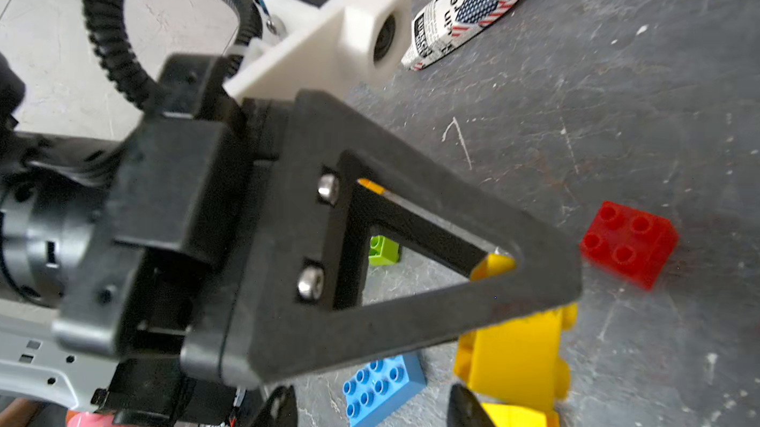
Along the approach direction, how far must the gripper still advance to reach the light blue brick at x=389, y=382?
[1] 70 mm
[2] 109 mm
2
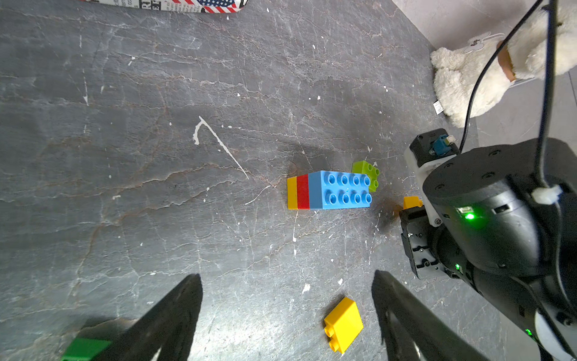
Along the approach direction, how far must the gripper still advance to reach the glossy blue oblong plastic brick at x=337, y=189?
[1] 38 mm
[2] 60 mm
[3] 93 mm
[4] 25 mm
3
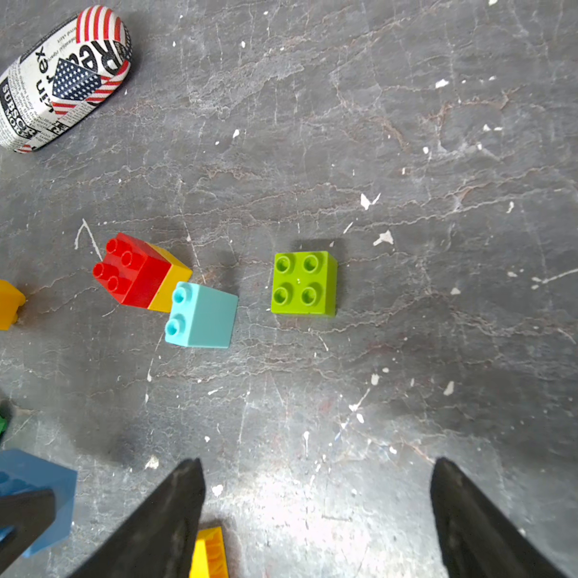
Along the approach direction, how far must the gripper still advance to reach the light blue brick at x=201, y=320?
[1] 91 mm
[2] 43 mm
1
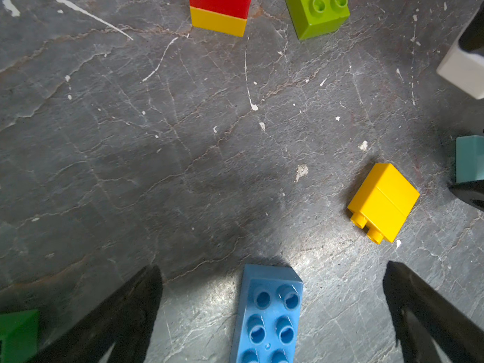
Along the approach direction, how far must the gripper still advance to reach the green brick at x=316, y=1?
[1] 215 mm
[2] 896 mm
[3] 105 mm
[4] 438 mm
3
